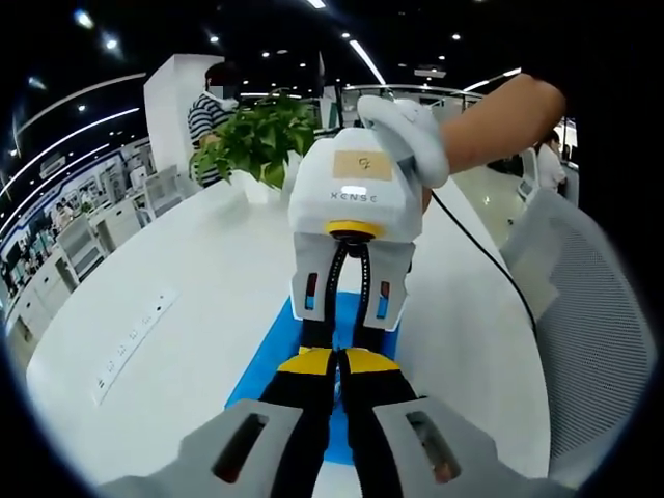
Question: How much distance separates the camera from pixel (352, 86) in millimetres? Answer in JSON.
Answer: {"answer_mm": 4736}

Question: how far between pixel (352, 86) and pixel (222, 385)
Report lengths in millimetres. Answer in JSON.
Answer: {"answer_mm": 6482}

Question: For this image, determine the depth of pixel (186, 350). Report lengths in millimetres. Answer in JSON.
Answer: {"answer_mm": 228}

Question: Please give distance of pixel (240, 118) from pixel (186, 350). Report lengths in millimetres. Answer in JSON.
Answer: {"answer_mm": 594}

Question: please estimate depth for pixel (222, 385)
Report lengths in millimetres. Answer in JSON.
Answer: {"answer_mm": 192}

Question: How far off is pixel (160, 198) from whoever took this picture in millimetres? Answer in JSON.
Answer: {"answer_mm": 1851}

